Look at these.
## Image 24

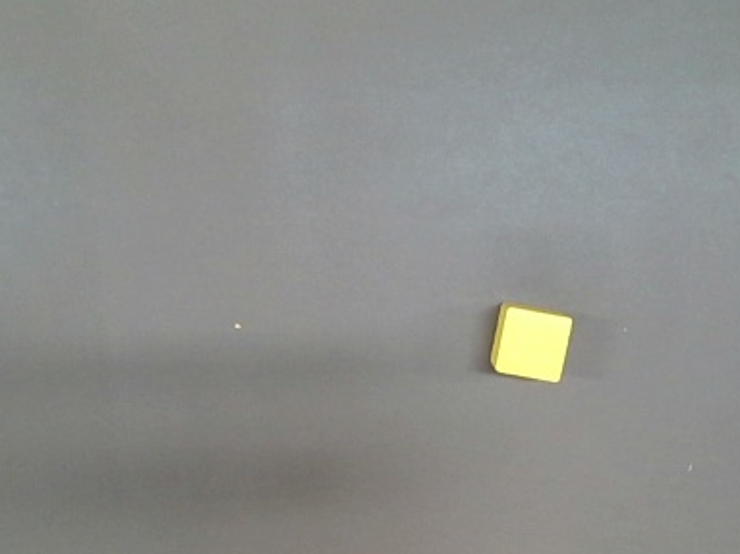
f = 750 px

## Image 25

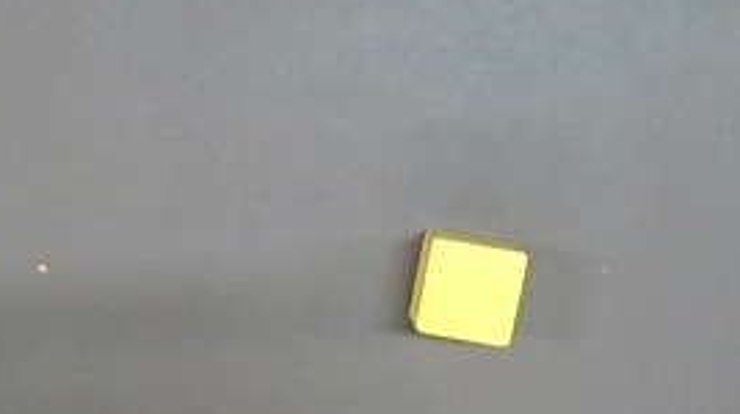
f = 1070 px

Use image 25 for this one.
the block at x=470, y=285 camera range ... 54.8cm
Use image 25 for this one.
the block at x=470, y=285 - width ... 5.6cm
